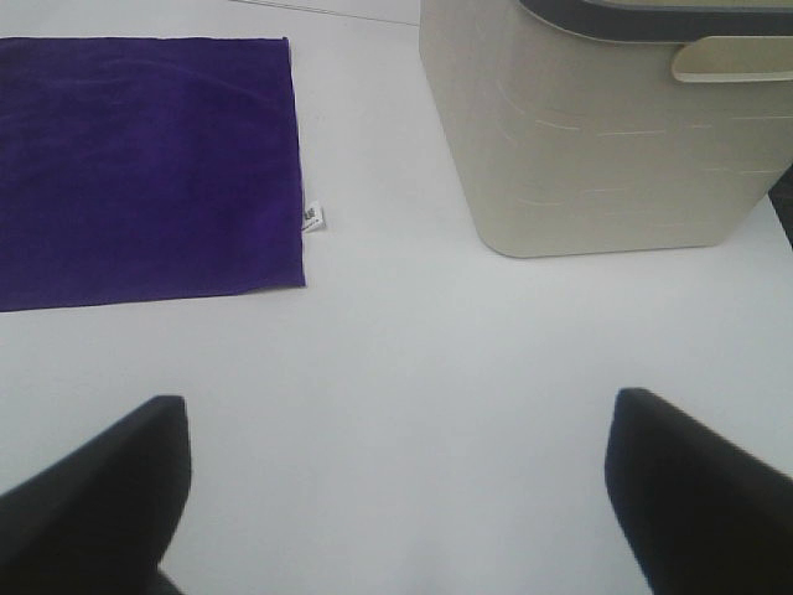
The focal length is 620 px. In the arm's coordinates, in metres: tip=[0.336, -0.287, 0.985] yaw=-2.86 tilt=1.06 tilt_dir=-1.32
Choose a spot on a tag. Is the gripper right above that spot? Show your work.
Tag: at (315, 217)
Where the gripper would land: below the image
Gap right in the image ≈ -0.043 m
Gap up in the image ≈ 0.286 m
Image right, in the arm's axes = (cos(yaw), sin(yaw)) = (cos(-2.86), sin(-2.86)) = (-0.961, -0.278)
Image up, in the arm's axes = (-sin(yaw), cos(yaw)) = (0.278, -0.961)
Move = gap right * image right + gap up * image up = -0.043 * (-0.961, -0.278) + 0.286 * (0.278, -0.961) = (0.121, -0.263) m
New position = tip + move = (0.336, -0.287) + (0.121, -0.263) = (0.457, -0.550) m
Distance to move = sqrt(0.121^2 + (-0.263)^2) = 0.289 m
Lined up (within 0.02 m)? 0.289 >= 0.02, so no
